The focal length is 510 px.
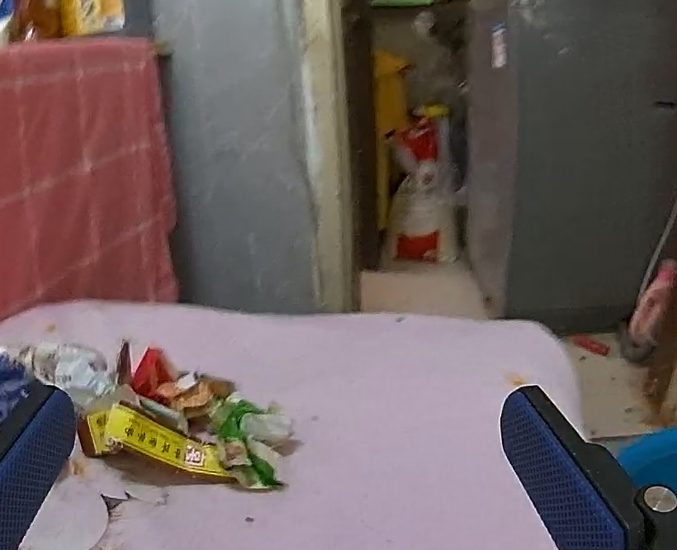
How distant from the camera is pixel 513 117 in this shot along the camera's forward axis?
1.04m

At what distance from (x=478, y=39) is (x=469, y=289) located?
730 mm

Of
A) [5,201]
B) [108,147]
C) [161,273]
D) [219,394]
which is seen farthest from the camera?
[161,273]

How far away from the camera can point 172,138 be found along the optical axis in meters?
0.75

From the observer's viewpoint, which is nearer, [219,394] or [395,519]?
[395,519]

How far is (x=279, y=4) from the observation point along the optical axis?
657mm

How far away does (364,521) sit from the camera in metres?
0.20

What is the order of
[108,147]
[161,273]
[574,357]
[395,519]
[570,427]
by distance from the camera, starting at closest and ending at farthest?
[570,427], [395,519], [108,147], [161,273], [574,357]

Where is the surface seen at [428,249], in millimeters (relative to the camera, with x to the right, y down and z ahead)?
(303, -83, 1697)

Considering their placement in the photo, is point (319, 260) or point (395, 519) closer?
point (395, 519)

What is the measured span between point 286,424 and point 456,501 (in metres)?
0.09

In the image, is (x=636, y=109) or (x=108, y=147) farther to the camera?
(x=636, y=109)

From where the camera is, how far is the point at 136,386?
24.7cm

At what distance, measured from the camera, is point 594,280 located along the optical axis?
3.770ft

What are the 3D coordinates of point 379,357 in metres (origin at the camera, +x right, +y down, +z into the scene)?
(0.026, 0.053, 0.322)

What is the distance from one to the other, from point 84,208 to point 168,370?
0.33 metres

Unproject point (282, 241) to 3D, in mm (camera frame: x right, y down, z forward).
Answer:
(-88, -53, 805)

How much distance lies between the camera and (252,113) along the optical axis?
0.73 metres

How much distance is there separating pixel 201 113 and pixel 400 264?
3.546 ft

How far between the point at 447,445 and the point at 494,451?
0.02 m

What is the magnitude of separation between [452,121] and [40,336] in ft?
5.02

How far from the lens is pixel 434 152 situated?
1.60 metres

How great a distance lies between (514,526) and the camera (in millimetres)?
189
